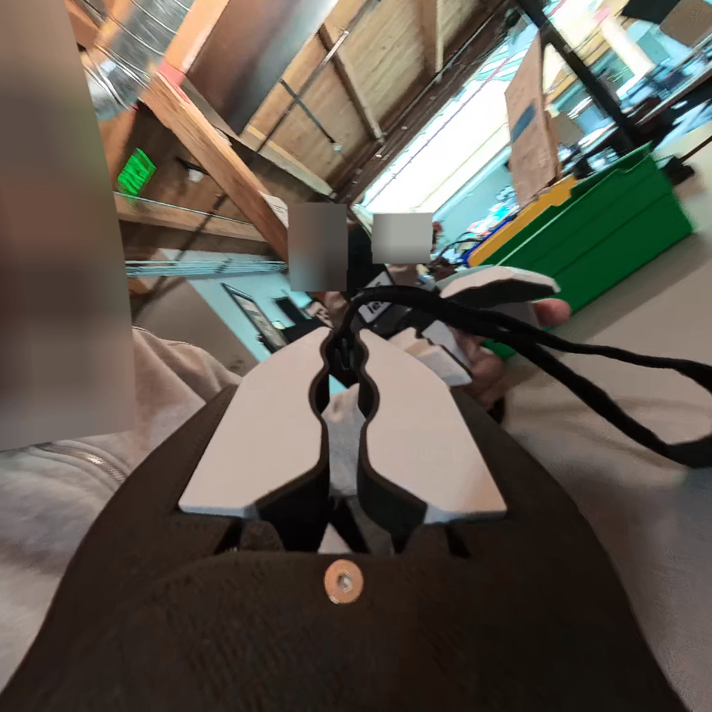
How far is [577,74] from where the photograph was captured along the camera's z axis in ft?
4.178

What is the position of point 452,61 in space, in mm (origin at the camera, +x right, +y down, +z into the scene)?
(1384, -4328, 4923)

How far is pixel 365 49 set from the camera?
13.039 ft

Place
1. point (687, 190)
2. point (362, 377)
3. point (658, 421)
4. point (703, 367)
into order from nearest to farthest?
point (362, 377), point (703, 367), point (658, 421), point (687, 190)

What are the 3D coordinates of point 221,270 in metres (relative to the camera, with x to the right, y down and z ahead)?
(-1.950, -1.216, 4.691)

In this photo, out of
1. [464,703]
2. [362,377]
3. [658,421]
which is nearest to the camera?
[464,703]

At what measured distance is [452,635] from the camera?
0.046 meters

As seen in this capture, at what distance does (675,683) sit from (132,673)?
0.155m

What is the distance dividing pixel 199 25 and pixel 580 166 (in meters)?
3.523

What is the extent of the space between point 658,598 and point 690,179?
64.1cm

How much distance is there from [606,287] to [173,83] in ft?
9.005

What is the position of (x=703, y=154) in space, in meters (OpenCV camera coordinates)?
(0.567, -0.330, 0.565)

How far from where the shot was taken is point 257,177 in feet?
14.904

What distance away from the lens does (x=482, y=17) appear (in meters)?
4.993

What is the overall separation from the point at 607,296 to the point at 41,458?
1.760ft

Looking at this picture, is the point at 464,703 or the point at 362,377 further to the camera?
the point at 362,377

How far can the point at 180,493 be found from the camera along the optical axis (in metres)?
0.066

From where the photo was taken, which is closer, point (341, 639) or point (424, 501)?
point (341, 639)

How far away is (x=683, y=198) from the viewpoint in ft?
1.521

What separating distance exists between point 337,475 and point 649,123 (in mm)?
3377

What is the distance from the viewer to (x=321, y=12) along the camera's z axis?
6.152 ft

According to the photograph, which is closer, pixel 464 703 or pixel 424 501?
pixel 464 703

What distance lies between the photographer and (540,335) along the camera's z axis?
15.8 centimetres
